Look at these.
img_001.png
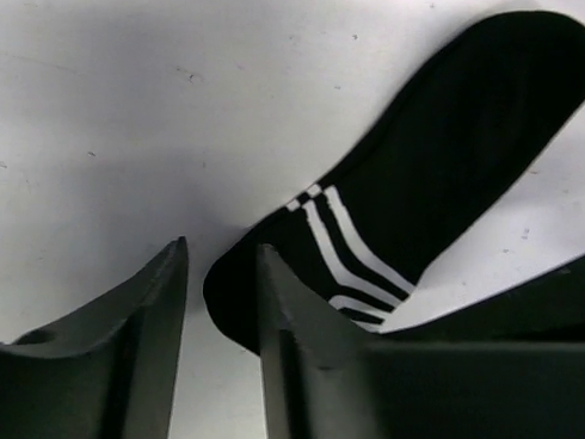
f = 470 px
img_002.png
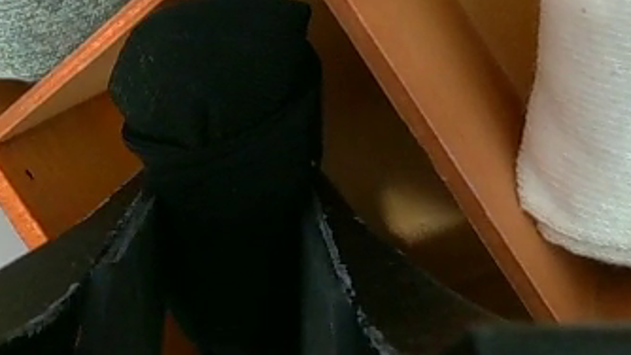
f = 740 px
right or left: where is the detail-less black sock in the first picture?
right
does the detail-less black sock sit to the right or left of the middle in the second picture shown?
left
